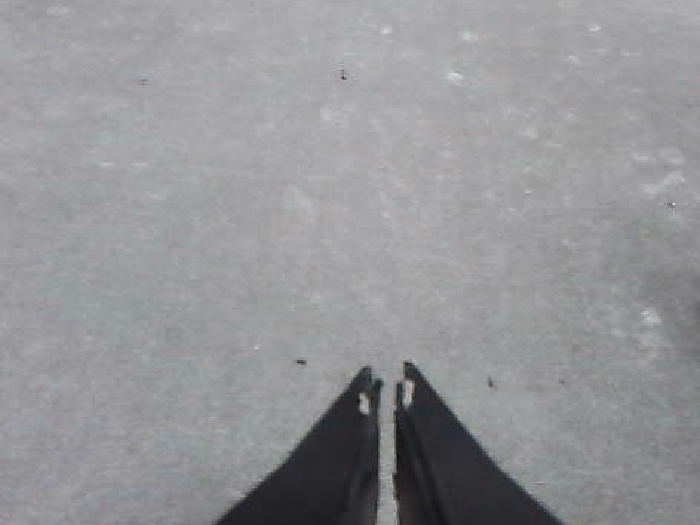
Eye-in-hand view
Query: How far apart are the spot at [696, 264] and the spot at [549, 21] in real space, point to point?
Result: about 312 millimetres
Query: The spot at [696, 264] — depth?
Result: about 319 millimetres
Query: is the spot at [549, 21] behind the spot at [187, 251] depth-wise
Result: yes
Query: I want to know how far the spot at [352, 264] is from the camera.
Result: about 305 millimetres
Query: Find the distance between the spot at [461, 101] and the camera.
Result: about 432 millimetres
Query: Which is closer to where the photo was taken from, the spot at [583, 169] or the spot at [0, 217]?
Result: the spot at [0, 217]
